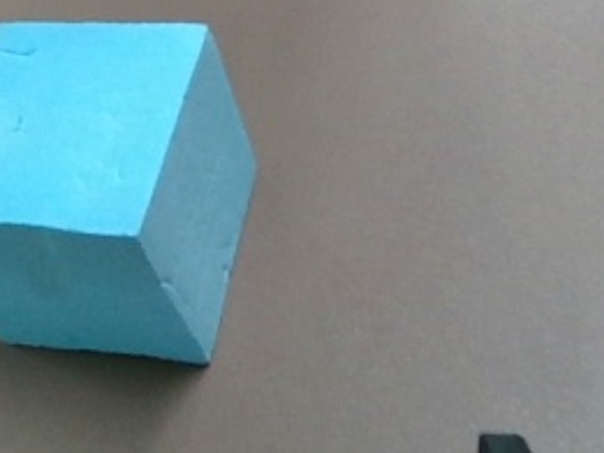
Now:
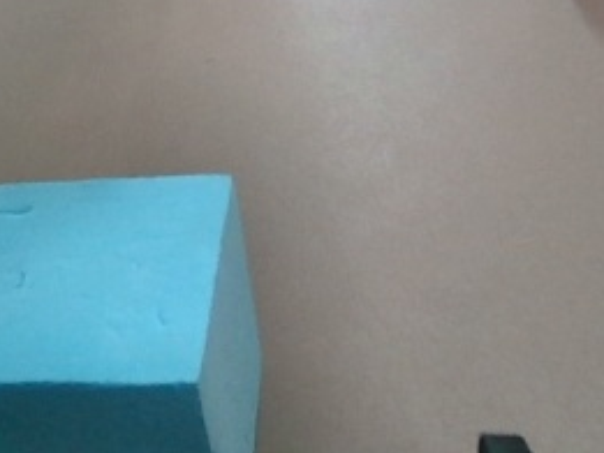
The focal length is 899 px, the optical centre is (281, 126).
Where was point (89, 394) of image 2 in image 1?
[58, 234]
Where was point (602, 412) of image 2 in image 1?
[544, 240]
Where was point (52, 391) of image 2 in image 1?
[30, 230]
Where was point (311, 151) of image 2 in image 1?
out of view
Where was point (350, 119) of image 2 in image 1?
out of view
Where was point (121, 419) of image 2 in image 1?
[86, 253]
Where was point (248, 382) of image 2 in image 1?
[229, 196]
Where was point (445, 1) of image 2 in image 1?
out of view
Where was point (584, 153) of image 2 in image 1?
out of view
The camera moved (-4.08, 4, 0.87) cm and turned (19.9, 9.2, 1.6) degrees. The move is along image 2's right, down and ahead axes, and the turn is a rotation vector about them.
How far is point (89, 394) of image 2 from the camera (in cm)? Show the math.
In image 1: (58, 234)
Lens distortion: small
Without the rotation = (58, 234) rotated by (-19.9, -9.2, -1.6) degrees = (-133, 608)
Parallax in x = -133 − 89 = -222 px
Pixels from centre = -133 − 281 = -414 px
Depth = (focal length × move right − pixels from centre × move ahead) / parallax = (899 × (-4.08) − (-414) × 0.87) / (-222) = (-3667.92 − (-360.18)) / (-222) = -3307.74 / (-222) = 14.9 cm
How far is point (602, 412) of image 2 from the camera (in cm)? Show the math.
In image 1: (544, 240)
Lens distortion: small
Without the rotation = (544, 240) rotated by (-19.9, -9.2, -1.6) degrees = (420, 570)
Parallax in x = 420 − 602 = -182 px
Pixels from centre = 420 − 281 = 139 px
Depth = (focal length × move right − pixels from centre × move ahead) / parallax = (899 × (-4.08) − 139 × 0.87) / (-182) = (-3667.92 − 120.93) / (-182) = -3788.85 / (-182) = 20.8 cm
